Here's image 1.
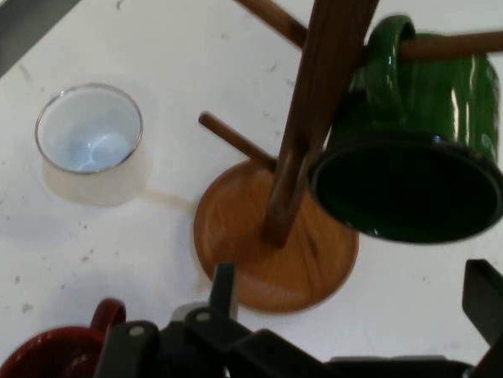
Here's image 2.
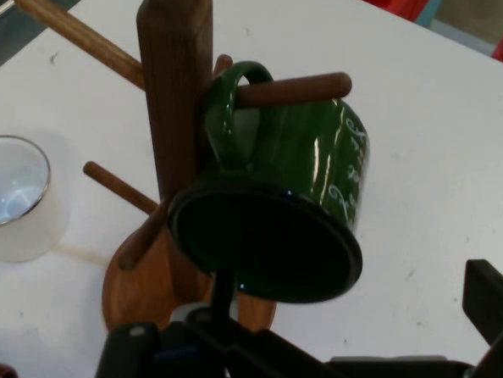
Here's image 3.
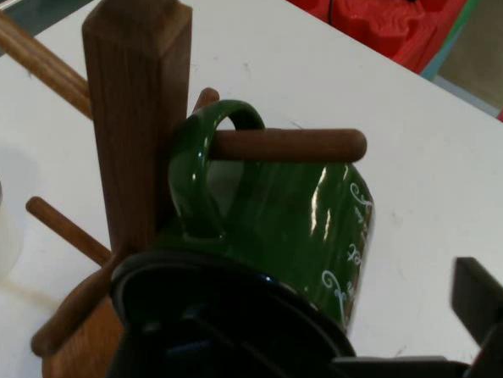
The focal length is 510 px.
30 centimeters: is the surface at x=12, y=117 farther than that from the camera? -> Yes.
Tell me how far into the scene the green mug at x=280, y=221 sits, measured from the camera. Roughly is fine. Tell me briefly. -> Roughly 16 centimeters.
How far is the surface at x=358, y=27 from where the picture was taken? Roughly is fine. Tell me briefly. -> 78 centimeters.
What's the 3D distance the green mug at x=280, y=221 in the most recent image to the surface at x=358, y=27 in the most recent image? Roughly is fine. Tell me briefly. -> 68 centimeters or so.
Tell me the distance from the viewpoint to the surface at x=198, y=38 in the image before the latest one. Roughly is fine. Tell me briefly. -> Depth: 18 centimeters.
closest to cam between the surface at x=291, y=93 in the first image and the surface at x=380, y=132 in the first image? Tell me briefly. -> The surface at x=380, y=132 in the first image, by the look of it.
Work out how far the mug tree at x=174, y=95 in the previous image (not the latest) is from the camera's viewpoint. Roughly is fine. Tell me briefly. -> 20 centimeters, roughly.
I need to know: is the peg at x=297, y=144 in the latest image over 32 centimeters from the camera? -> No.
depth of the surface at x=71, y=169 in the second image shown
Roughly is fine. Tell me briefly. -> Its depth is about 52 centimeters.
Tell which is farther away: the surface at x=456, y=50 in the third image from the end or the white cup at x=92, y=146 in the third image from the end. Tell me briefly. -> It would be the white cup at x=92, y=146 in the third image from the end.
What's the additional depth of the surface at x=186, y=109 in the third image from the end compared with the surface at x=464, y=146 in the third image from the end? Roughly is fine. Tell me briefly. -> The surface at x=186, y=109 in the third image from the end is 33 centimeters farther back.
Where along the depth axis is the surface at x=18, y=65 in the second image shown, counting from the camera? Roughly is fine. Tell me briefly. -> It's 59 centimeters away.
